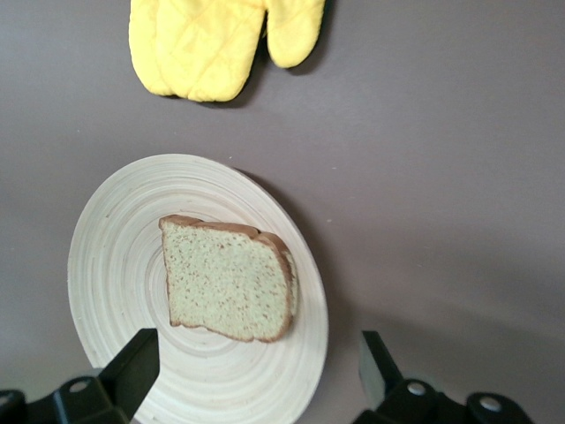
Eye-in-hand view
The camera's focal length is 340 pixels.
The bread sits 15.1 cm from the gripper's fingertips.
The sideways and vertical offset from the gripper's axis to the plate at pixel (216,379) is 5.9 cm to the left and 13.6 cm down.
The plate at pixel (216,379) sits 23.2 cm from the gripper's fingertips.
